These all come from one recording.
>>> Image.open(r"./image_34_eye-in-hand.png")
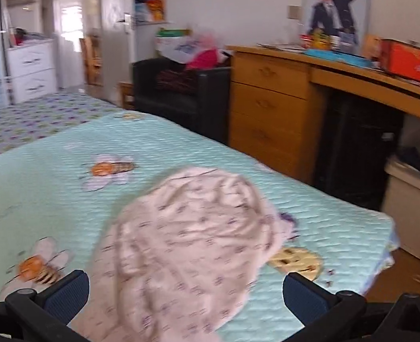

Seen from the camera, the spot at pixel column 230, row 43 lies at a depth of 192 cm.
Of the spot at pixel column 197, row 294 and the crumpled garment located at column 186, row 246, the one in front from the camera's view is the spot at pixel column 197, row 294.
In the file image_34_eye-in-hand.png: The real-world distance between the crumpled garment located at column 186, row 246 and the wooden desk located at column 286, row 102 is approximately 98 cm.
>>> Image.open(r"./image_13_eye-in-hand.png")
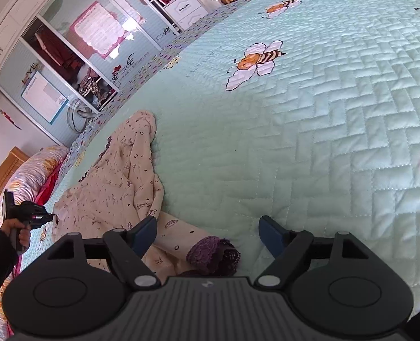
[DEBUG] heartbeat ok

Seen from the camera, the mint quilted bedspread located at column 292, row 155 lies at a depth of 15 cm.
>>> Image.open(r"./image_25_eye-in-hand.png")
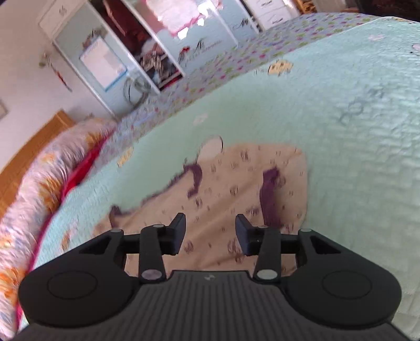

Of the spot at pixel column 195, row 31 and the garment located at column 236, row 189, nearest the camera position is the garment located at column 236, row 189.
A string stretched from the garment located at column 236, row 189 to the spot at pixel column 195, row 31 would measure 206 cm.
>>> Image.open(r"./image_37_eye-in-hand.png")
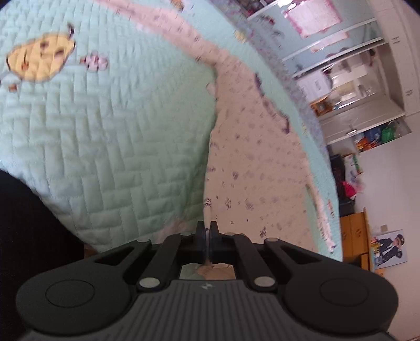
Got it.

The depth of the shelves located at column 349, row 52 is 155 cm.
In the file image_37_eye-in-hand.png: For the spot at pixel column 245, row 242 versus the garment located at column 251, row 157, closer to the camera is the spot at pixel column 245, row 242.
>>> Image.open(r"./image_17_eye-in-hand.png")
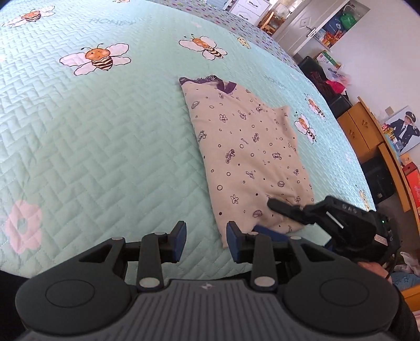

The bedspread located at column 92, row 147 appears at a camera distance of 19 cm.
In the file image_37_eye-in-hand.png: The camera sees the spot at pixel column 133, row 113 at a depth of 20 cm.
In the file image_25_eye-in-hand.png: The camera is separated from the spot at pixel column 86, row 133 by 112 cm.
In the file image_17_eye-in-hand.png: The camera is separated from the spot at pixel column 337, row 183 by 47 cm.
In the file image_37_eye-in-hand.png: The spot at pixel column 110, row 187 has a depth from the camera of 15 cm.
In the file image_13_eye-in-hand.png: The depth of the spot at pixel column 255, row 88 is 24 cm.
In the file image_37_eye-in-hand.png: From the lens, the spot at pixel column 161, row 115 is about 23 cm away.
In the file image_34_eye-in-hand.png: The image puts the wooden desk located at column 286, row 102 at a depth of 122 cm.
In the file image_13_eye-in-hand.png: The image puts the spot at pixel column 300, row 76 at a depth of 20 cm.
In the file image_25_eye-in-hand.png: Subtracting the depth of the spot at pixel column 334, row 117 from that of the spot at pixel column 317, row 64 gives 12 cm.
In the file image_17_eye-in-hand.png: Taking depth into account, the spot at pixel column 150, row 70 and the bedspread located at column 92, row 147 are 20 cm apart.
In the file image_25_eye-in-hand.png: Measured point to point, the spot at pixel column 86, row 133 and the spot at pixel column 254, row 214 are 132 cm apart.
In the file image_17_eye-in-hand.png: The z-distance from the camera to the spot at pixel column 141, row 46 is 33 cm.
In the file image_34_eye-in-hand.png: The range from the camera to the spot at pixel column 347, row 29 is 132 cm.
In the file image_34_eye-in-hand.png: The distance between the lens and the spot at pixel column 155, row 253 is 37 cm.
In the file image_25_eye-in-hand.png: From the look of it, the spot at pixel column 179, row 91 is 89 cm from the camera.
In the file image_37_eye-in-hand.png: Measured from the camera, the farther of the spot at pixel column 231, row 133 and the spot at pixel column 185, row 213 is the spot at pixel column 231, row 133.
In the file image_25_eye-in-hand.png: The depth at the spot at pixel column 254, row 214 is 19 cm.
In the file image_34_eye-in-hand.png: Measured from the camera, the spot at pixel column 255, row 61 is 126 cm away.
